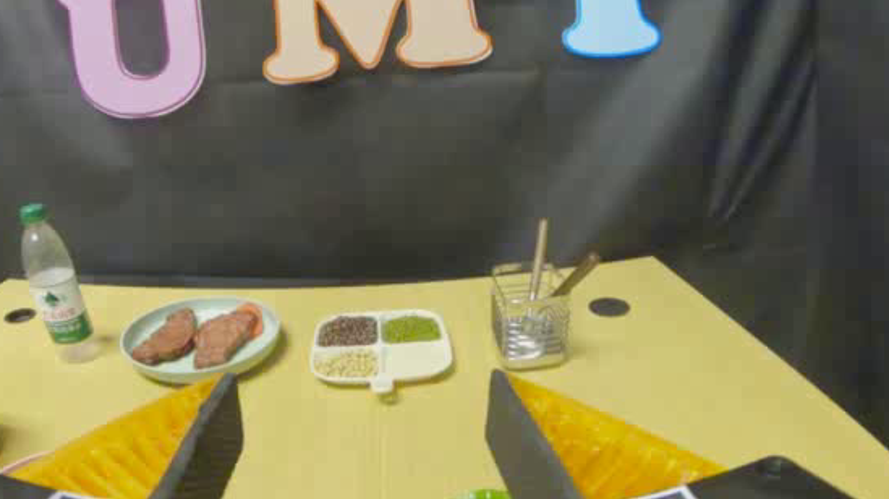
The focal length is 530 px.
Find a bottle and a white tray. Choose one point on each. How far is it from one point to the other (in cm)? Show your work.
Bottle: at (46, 260), depth ≈ 55.0 cm
White tray: at (412, 360), depth ≈ 56.9 cm
Gap in the image plane ≈ 46.0 cm
Depth gap = 56.9 − 55.0 = 1.9 cm
Straight-line distance = √(gap in the image plane² + depth gap²) = √(46.0² + 1.9²) = 46.0 cm
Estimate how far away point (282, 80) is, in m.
0.844
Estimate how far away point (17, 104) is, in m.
0.845
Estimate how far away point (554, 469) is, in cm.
8.6
